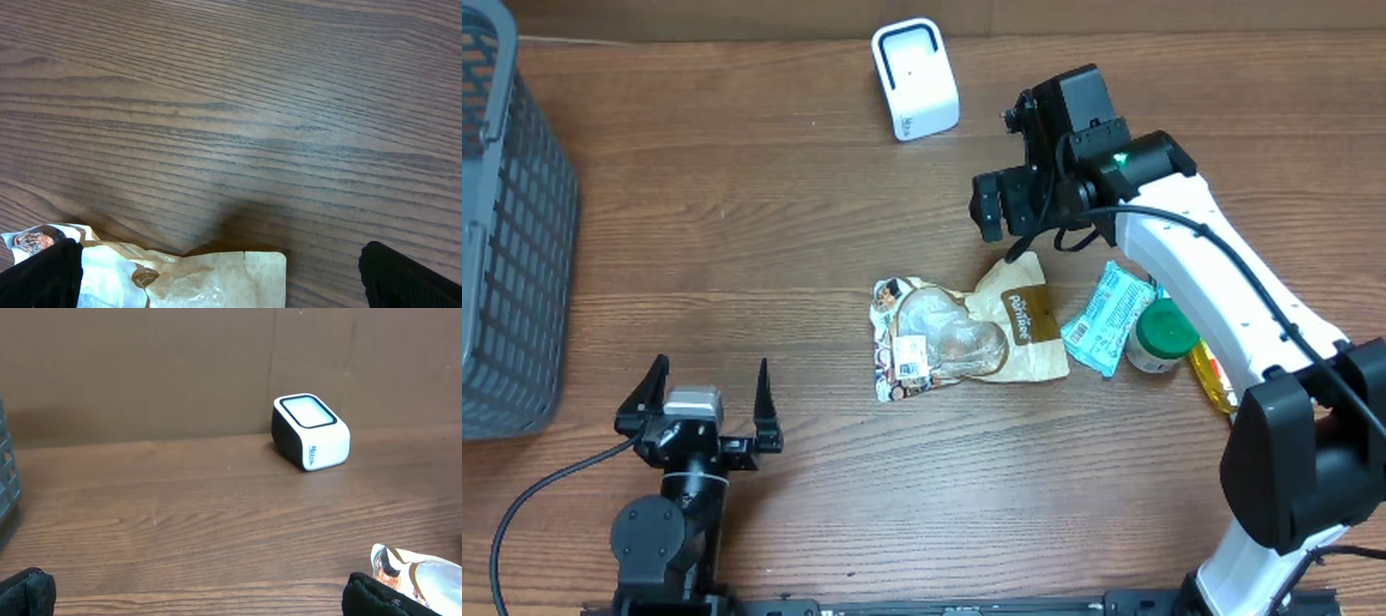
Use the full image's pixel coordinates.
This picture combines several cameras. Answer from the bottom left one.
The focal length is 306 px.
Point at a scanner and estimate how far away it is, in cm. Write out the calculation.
Position in the image: (312, 430)
Endpoints: (271, 432), (350, 432)
Size in pixels = 350 - 271 = 79 px
Real size ~ 12.5 cm
Distance = focal length * real size / size in pixels = 306 * 12.5 / 79 = 48.4 cm
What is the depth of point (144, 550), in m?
0.35
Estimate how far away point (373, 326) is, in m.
0.53
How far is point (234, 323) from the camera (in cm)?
53.2
